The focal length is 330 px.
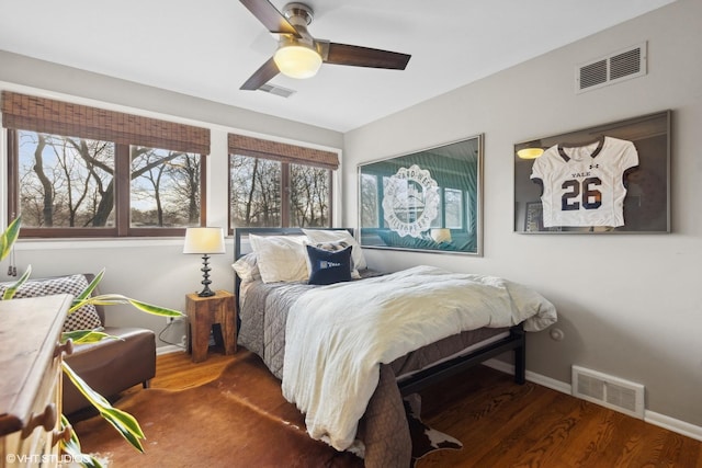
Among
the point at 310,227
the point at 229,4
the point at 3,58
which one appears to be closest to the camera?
the point at 229,4

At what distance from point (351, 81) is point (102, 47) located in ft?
6.16

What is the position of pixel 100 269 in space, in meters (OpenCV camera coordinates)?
(-2.07, 0.29, 2.72)

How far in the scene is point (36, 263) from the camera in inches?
96.8

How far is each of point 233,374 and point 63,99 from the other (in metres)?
2.51

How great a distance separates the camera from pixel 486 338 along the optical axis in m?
2.07

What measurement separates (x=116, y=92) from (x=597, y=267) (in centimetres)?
393

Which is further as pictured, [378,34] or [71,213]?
[71,213]

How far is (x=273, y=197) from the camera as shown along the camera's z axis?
385cm

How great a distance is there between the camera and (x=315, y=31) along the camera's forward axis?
2.20 metres

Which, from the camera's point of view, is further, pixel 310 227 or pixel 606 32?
pixel 310 227

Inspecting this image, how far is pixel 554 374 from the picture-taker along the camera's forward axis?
2.40 meters

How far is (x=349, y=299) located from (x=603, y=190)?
1775mm

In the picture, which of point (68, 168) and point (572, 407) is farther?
point (68, 168)

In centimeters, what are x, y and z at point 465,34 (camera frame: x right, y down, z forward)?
(78, -135, 224)

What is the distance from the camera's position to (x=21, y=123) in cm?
240

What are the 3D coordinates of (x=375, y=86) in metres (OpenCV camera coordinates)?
(0.22, -1.35, 3.00)

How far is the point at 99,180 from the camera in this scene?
2.81 m

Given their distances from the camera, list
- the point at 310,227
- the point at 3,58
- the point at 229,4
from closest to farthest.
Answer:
the point at 229,4, the point at 3,58, the point at 310,227

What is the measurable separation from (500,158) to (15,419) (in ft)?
9.66

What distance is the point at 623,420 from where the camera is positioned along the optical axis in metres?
1.98

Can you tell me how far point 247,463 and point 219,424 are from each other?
1.32 ft

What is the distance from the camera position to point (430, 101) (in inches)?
128
